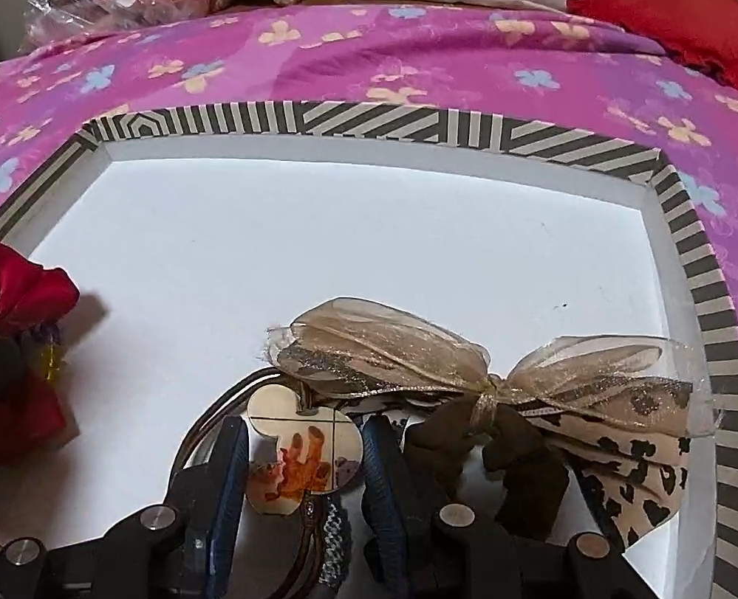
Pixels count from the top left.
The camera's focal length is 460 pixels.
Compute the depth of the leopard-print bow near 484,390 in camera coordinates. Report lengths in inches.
4.5in
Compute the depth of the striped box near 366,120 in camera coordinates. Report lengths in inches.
8.2in
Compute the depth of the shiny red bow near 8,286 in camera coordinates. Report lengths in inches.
5.5in
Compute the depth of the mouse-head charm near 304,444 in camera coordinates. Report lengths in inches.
4.7in
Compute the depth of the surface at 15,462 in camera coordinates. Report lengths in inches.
5.1in
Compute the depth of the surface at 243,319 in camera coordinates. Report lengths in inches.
6.7in
